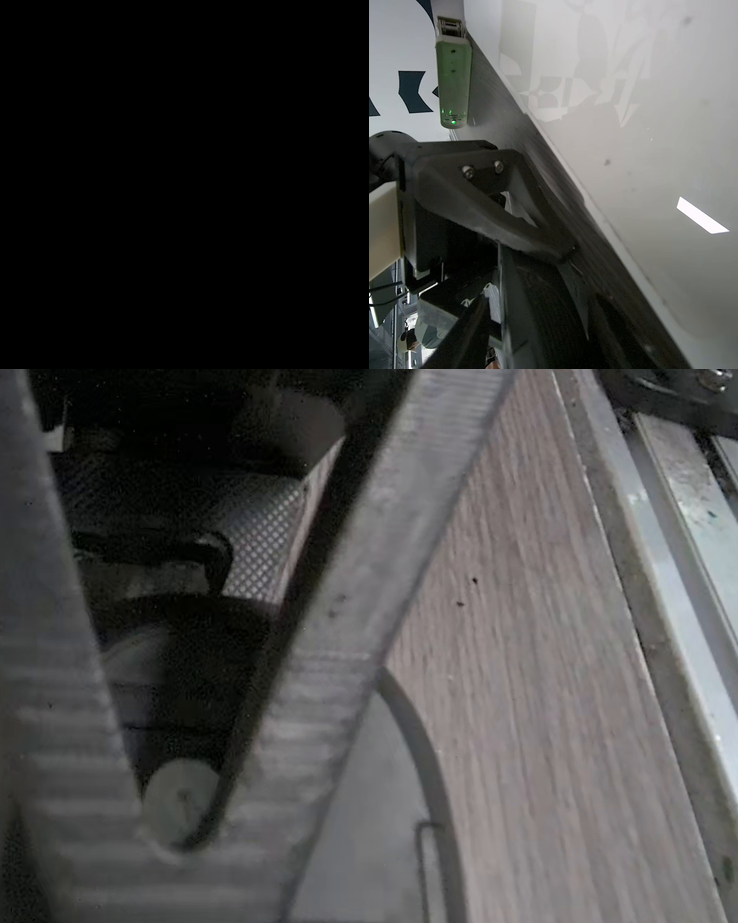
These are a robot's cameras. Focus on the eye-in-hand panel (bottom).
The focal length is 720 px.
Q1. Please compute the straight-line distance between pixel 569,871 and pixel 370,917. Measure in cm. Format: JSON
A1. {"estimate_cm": 8.3}

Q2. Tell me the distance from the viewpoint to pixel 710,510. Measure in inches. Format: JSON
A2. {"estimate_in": 10.4}

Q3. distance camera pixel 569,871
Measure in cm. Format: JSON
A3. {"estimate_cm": 15.5}

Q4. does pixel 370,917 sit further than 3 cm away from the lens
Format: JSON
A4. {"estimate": true}

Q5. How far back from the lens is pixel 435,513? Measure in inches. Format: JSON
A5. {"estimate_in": 2.9}

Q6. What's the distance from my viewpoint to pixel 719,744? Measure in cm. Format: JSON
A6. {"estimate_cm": 19.5}

